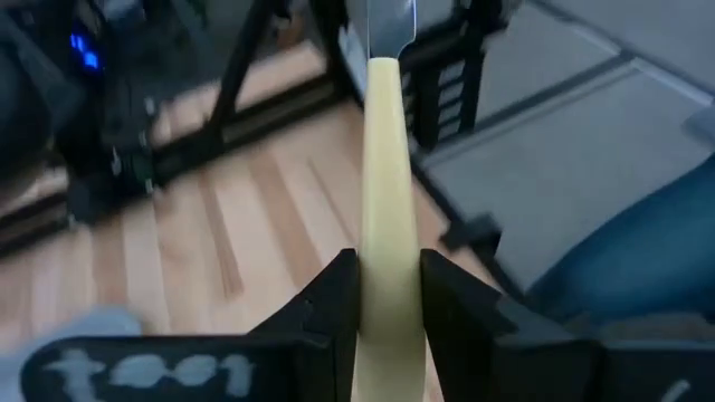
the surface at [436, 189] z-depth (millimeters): 422
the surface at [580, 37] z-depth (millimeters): 1802
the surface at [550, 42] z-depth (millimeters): 1815
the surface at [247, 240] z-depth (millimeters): 429
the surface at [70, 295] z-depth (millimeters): 428
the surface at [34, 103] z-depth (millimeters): 371
